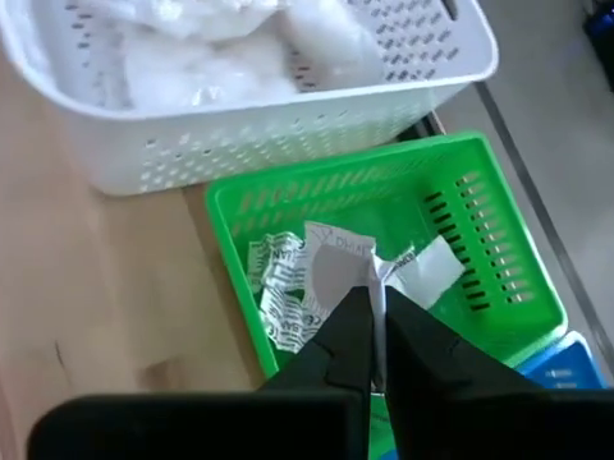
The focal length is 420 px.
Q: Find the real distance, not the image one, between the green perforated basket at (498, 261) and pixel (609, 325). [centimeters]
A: About 164.2cm.
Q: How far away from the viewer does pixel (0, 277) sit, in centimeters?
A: About 16.9cm.
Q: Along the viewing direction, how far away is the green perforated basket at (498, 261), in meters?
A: About 0.215m.
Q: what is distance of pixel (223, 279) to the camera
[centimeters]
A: About 19.9cm.
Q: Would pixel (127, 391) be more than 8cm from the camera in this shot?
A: Yes.
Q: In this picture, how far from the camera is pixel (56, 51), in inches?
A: About 7.9in.
